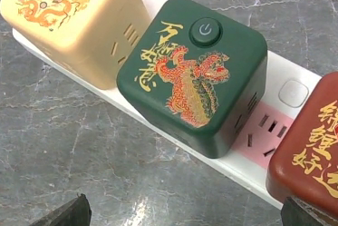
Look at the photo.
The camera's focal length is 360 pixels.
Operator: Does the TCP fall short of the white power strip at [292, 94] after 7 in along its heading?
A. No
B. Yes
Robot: A.
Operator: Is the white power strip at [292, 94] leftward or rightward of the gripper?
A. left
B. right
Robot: B.
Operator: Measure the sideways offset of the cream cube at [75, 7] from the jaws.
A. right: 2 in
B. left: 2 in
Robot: B.
